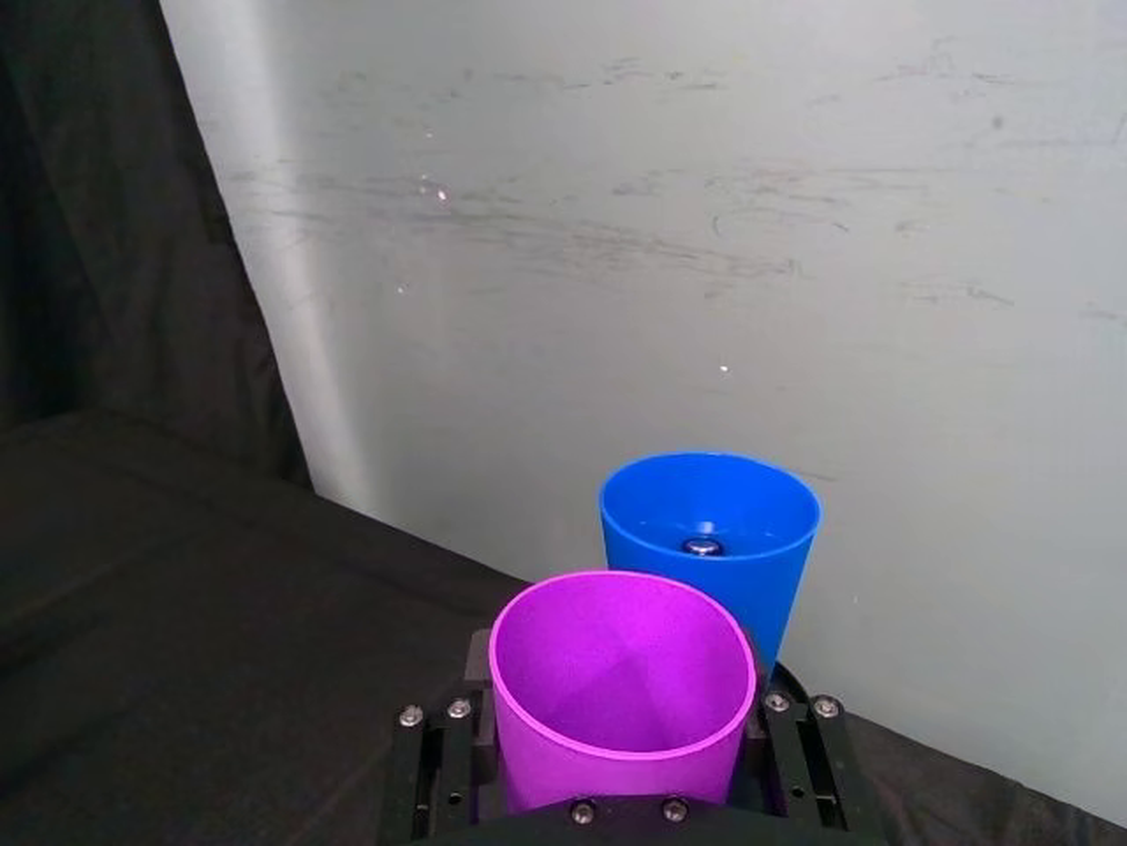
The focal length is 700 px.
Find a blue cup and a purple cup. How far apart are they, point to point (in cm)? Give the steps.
Blue cup: pixel (722, 524), depth ≈ 22.9 cm
Purple cup: pixel (624, 670), depth ≈ 14.3 cm
Gap across the image ≈ 4.4 cm
Depth gap = 22.9 - 14.3 = 8.6 cm
Total distance = √(gap across the image² + depth gap²) = √(4.4² + 8.6²) = 9.7 cm
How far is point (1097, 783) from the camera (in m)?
0.61
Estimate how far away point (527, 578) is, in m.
0.94
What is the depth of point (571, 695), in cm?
14.4
